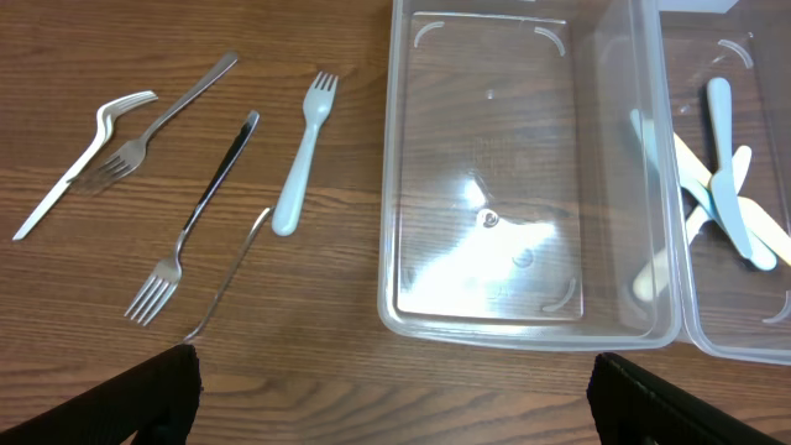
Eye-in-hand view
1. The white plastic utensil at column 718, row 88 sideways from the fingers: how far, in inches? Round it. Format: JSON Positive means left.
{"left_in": -12}
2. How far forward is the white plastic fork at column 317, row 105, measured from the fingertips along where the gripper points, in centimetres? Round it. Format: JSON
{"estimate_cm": 31}
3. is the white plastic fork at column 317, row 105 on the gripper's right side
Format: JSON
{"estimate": false}
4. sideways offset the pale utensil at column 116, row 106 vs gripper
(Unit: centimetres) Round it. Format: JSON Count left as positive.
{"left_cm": 25}
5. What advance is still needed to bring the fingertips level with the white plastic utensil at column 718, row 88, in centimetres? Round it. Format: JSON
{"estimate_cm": 32}
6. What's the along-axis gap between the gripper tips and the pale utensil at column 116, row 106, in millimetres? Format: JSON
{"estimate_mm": 299}
